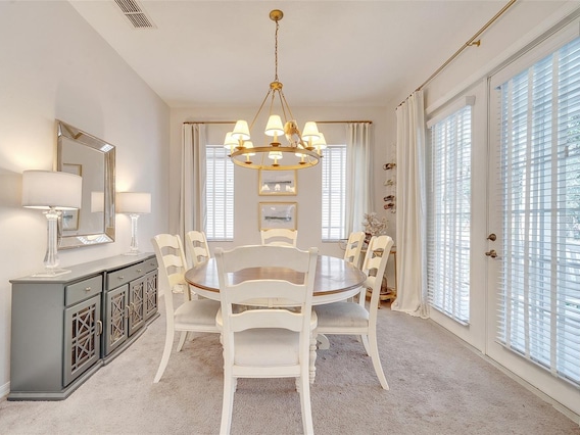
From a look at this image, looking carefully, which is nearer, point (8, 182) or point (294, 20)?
point (8, 182)

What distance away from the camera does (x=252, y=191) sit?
4.61 meters

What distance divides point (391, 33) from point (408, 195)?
1700 millimetres

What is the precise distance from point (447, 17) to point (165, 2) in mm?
2384

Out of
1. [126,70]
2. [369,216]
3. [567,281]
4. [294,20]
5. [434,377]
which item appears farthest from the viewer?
[369,216]

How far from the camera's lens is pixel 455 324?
2.87m

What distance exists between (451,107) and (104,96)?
3.42 metres

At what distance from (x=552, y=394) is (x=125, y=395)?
2636 millimetres

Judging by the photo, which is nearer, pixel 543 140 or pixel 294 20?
pixel 543 140

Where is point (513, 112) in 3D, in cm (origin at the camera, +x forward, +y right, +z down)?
(222, 160, -76)

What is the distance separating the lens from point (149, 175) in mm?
3904

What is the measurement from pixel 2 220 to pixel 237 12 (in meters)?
2.33

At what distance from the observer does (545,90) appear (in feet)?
6.41

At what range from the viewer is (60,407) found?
5.46 ft

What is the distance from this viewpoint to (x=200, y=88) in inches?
155

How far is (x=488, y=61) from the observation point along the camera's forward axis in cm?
244

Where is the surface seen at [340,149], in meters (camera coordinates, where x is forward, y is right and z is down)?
(4.68, 0.78, -1.07)

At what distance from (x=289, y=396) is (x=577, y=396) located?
1620mm

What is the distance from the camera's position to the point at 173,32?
2711mm

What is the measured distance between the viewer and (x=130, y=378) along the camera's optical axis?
2.00 m

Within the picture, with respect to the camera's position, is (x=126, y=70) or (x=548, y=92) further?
(x=126, y=70)

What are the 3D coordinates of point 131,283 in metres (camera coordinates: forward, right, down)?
(2.56, -1.41, 0.58)

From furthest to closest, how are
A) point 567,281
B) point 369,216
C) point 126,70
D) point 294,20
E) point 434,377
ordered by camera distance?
point 369,216, point 126,70, point 294,20, point 434,377, point 567,281
